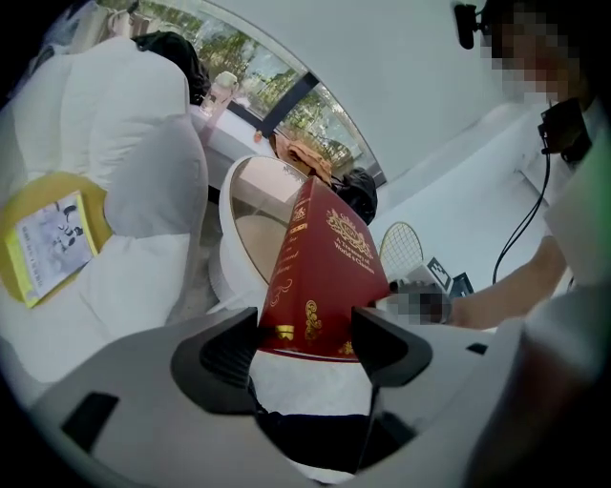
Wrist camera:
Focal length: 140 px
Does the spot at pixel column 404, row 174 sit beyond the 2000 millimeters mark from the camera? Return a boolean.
False
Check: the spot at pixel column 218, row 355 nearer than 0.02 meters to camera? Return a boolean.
False
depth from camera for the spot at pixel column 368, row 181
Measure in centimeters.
79.5 centimeters.
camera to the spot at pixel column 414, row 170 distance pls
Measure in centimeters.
90.5 centimeters.
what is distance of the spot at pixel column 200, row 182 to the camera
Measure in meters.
0.247 meters.
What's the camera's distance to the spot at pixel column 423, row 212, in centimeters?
102.9 centimeters.
